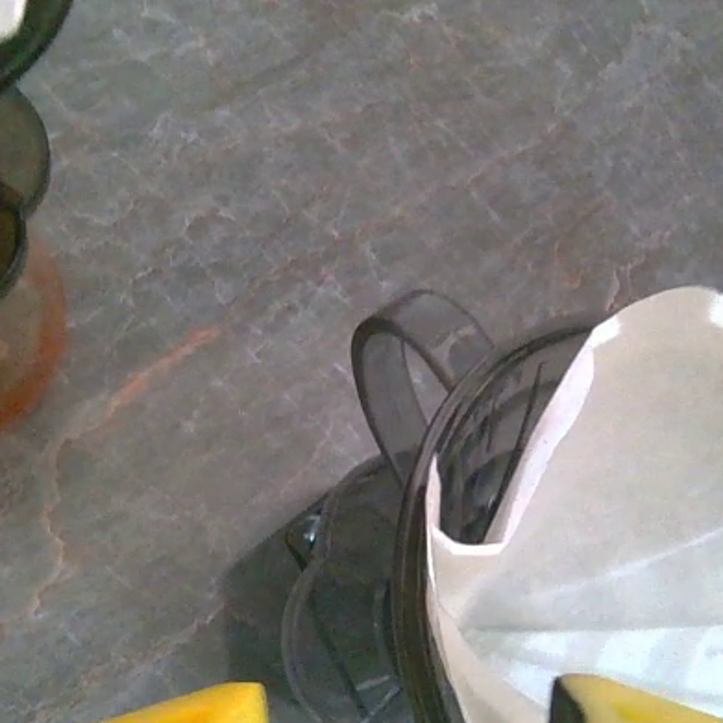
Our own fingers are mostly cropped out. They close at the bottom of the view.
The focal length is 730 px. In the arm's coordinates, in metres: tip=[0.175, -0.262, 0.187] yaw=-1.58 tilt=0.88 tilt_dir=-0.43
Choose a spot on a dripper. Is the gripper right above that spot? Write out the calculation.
Dripper: at (472, 435)
Where the gripper would land: (183, 701)
Offset right in the image ≈ 0.018 m
Offset up in the image ≈ 0.044 m
Image right, in the arm's axes = (cos(yaw), sin(yaw)) = (cos(-1.58), sin(-1.58)) = (-0.009, -1.000)
Image up, in the arm's axes = (-sin(yaw), cos(yaw)) = (1.000, -0.009)
Move = offset right × image right + offset up × image up = 0.018 × (-0.009, -1.000) + 0.044 × (1.000, -0.009) = (0.044, -0.018) m
Goal = tip + move = (0.175, -0.262) + (0.044, -0.018) = (0.219, -0.280) m
Distance to move = √(0.044² + (-0.018)²) = 0.048 m
Lined up (within 0.02 m)? 0.048 ≥ 0.02, so no
